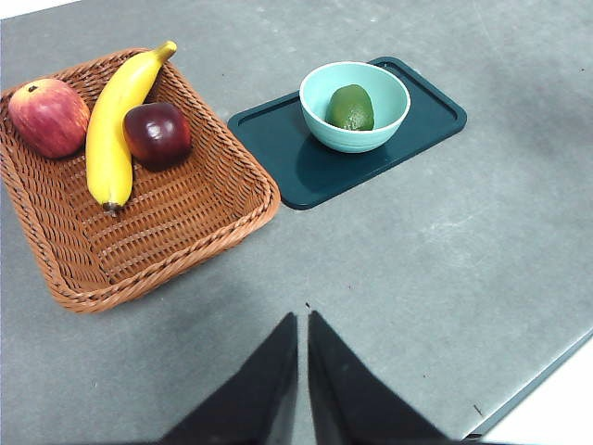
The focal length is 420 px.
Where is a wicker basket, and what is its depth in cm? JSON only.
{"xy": [199, 198], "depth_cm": 43.0}
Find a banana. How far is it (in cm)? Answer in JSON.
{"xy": [116, 125], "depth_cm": 42.5}
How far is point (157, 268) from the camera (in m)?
0.33
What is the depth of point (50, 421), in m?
0.32
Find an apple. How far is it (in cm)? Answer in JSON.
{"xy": [47, 115], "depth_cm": 40.4}
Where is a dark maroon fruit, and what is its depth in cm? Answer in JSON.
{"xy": [158, 133], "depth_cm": 40.5}
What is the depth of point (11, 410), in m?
0.32
